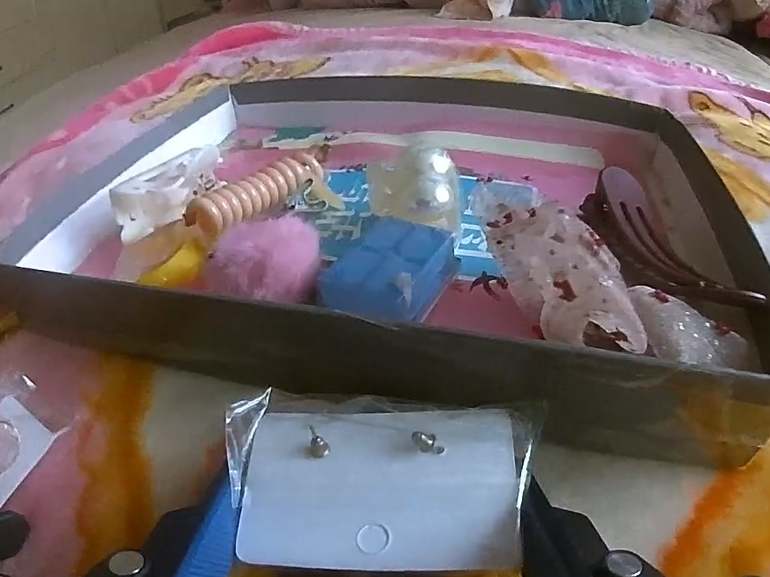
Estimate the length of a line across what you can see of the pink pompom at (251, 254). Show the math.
Actual size ≈ 3.5 cm
Edges: (212, 250), (319, 262)
Size in the image = √((319 - 212)² + (262 - 250)²) = 108 px
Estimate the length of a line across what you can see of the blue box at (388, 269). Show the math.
Actual size ≈ 3.5 cm
Edges: (338, 258), (446, 283)
Size in the image = √((446 - 338)² + (283 - 258)²) = 111 px
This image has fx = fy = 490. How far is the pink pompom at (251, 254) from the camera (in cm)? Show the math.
Distance from the camera = focal length · actual size / size in the image = 490 · 3.5 / 108 = 15.9 cm
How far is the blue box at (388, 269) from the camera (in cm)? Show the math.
Distance from the camera = focal length · actual size / size in the image = 490 · 3.5 / 111 = 15.5 cm
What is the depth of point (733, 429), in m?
0.10
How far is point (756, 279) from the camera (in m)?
0.12
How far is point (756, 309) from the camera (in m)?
0.12
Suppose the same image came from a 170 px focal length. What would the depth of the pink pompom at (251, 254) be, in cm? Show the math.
Distance from the camera = focal length · actual size / size in the image = 170 · 3.5 / 108 = 5.5 cm
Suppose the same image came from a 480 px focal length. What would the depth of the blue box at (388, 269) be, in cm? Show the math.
Distance from the camera = focal length · actual size / size in the image = 480 · 3.5 / 111 = 15.1 cm
